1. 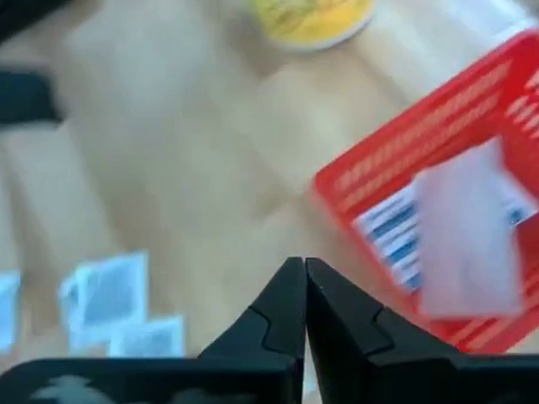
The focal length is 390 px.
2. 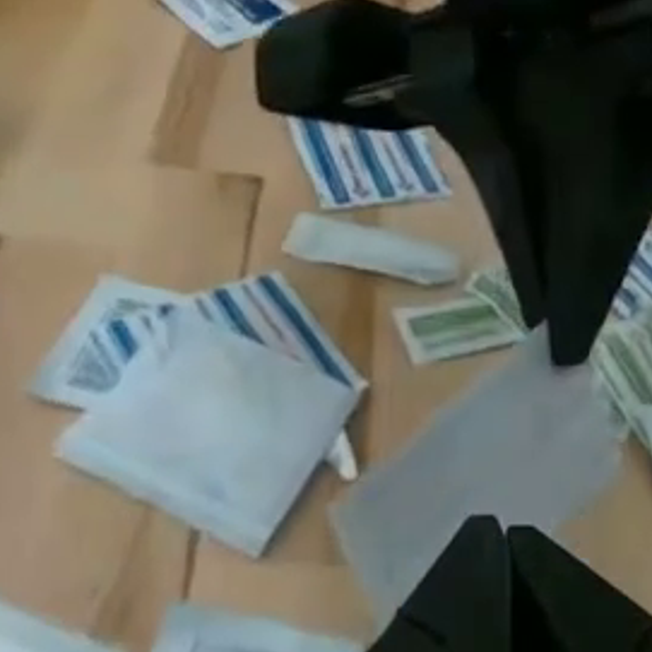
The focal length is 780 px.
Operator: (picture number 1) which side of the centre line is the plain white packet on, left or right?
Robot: Right
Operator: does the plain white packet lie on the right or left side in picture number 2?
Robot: Left
